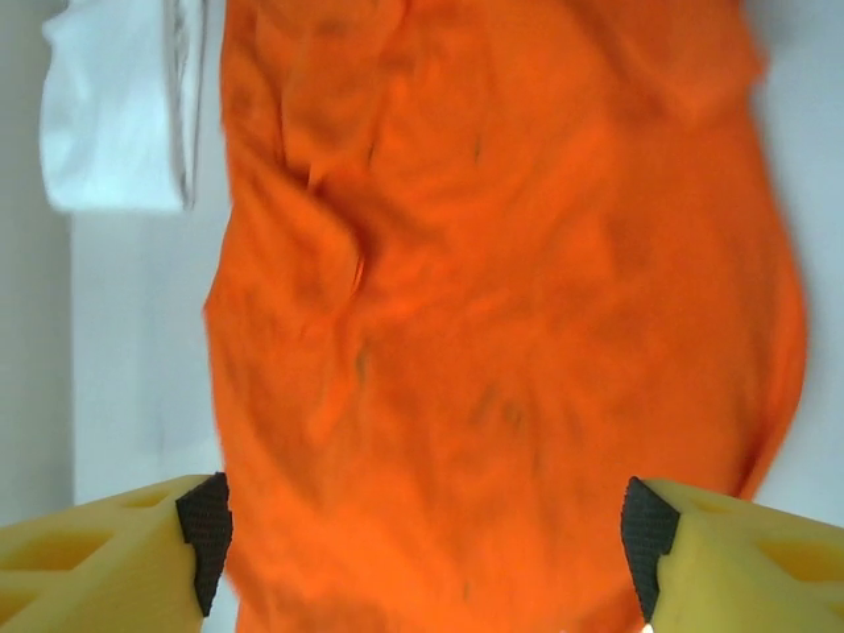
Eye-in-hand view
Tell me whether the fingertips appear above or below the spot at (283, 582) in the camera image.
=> above
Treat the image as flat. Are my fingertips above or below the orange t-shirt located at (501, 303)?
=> below
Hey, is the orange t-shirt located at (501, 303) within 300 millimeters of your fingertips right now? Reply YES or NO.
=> YES
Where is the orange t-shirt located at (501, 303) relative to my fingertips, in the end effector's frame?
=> 43 millimeters to the right / 52 millimeters down / 194 millimeters forward
